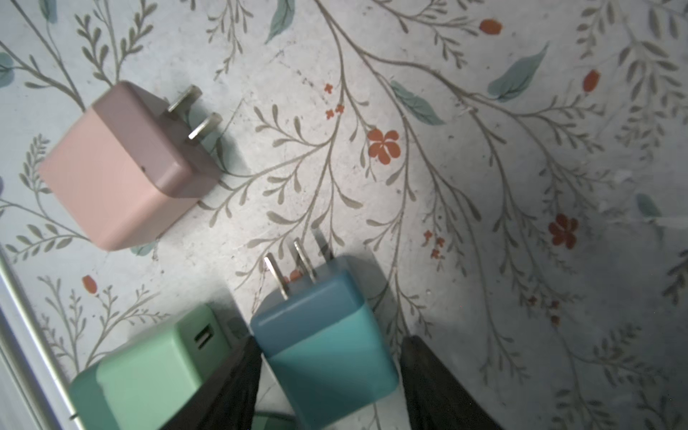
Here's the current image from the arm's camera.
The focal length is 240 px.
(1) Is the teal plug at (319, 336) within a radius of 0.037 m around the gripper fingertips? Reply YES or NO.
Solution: YES
